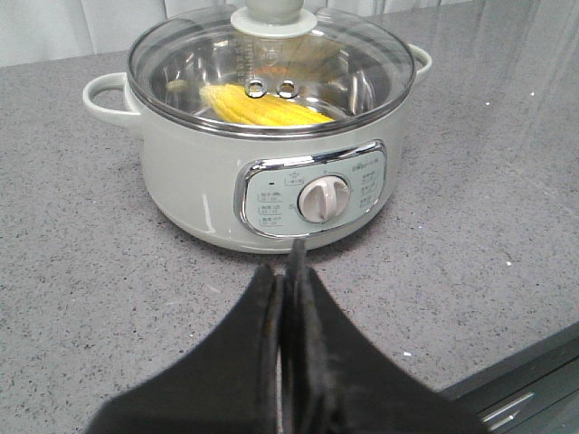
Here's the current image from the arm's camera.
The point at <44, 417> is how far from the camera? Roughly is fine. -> 11 in
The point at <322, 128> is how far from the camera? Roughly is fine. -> 12 in
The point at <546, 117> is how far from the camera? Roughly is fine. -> 23 in
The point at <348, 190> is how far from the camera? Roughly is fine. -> 13 in
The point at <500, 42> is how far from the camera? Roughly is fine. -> 30 in
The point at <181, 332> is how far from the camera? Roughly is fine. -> 13 in
